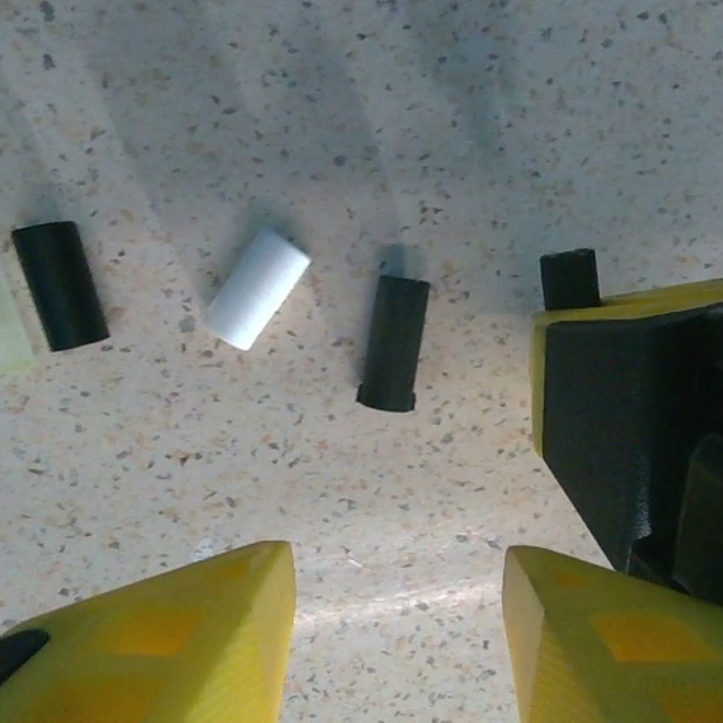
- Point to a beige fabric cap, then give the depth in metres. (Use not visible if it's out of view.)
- not visible
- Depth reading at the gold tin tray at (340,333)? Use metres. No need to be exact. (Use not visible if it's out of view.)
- not visible
- Does the photo show a black cap? Answer yes or no.
- Yes
